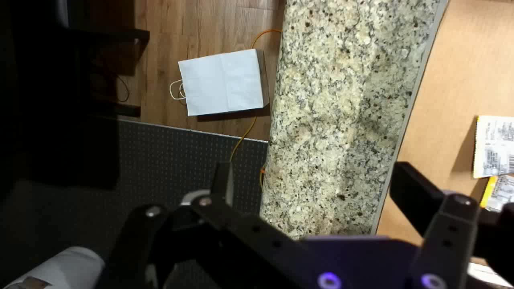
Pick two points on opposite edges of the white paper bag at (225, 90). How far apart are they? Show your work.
Actual span: about 22.8 cm
Edge pixels: (220, 54), (228, 111)
Apparent span = sqrt((228 - 220)^2 + (111 - 54)^2) = 58 px
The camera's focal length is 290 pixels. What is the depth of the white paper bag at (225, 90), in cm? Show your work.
Distance from the camera = focal length * actual span / apparent span = 290 * 22.8 / 58 = 114.0 cm
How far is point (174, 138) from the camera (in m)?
1.40
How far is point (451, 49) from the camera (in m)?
0.41
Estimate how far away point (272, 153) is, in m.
0.48
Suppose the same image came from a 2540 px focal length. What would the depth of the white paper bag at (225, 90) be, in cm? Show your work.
Distance from the camera = focal length * actual span / apparent span = 2540 * 22.8 / 58 = 998.5 cm
